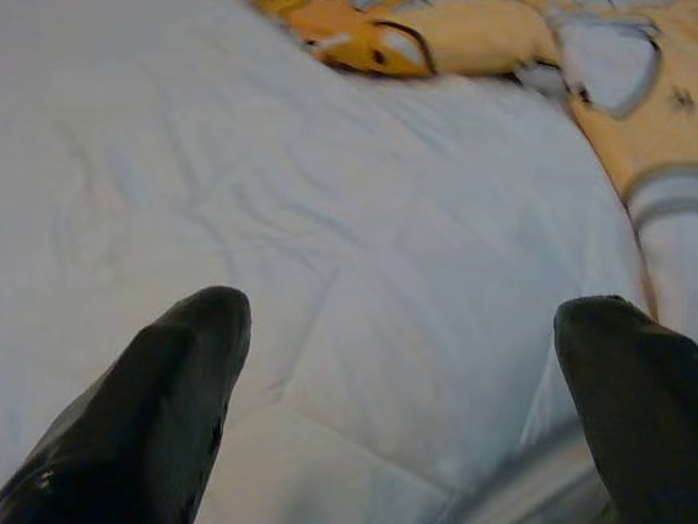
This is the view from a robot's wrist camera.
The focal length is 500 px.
Query: Which is nearer to us in this shot, the point at (660, 341) or the point at (371, 325)?
Result: point at (660, 341)
Query: Along the viewing direction, how far away is the point at (336, 188) in cm? Roughly is fine. Just the number.
Result: 32
Query: Range to the point at (344, 31) in cm? Roughly is fine. Just the number.
Result: 49
Query: distance from camera to the point at (214, 401) in cm? Roughly is fine. Just the number.
Result: 8
Query: Which is nearer to us in this shot, the point at (191, 28) or the point at (27, 151)?
Result: point at (27, 151)
Query: How far is it from the point at (214, 401) over to the point at (371, 325) in cm? Roughly is fine. Just the number.
Result: 17
Query: What is the true 3D distance from the point at (191, 28) to the point at (660, 341) in cm? Roughly is fine. Just the number.
Result: 55
Query: The point at (344, 31) from the point at (27, 151), distance in cm? Roughly is fine. Just the number.
Result: 30
